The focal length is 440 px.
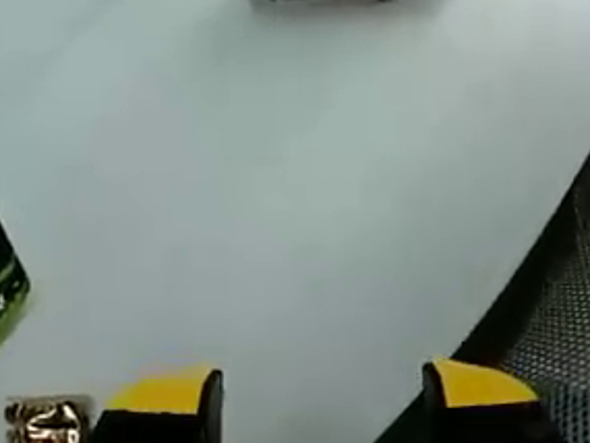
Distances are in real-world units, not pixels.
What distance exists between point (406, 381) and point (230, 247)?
0.091m

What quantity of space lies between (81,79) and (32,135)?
0.052 meters

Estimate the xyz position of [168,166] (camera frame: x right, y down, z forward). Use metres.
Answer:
(-0.064, -0.027, 0.213)

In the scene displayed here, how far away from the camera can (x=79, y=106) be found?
0.830ft

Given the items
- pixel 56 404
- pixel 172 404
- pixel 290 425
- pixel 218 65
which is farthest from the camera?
pixel 218 65

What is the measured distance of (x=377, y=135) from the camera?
19.2 centimetres

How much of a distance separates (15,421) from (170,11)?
275mm

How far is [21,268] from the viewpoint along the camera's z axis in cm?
20.8

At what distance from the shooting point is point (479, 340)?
151mm

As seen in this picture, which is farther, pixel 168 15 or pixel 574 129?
pixel 168 15

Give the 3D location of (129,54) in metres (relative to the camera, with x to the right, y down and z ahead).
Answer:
(-0.113, -0.108, 0.263)

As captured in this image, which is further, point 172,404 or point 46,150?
point 46,150

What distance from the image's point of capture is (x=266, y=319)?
0.170 metres

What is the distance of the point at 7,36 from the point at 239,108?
0.313 m

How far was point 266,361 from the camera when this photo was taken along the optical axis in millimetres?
163

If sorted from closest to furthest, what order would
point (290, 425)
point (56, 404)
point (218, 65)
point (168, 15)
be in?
point (290, 425) → point (56, 404) → point (218, 65) → point (168, 15)

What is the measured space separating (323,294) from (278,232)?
0.034 m

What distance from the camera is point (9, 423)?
0.571 feet

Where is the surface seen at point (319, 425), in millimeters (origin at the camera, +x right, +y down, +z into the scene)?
(8, 75, 149)

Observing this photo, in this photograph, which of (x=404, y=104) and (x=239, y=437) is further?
(x=404, y=104)

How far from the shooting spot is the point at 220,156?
8.19 inches

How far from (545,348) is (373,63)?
6.18 inches

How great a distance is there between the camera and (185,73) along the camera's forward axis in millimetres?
239
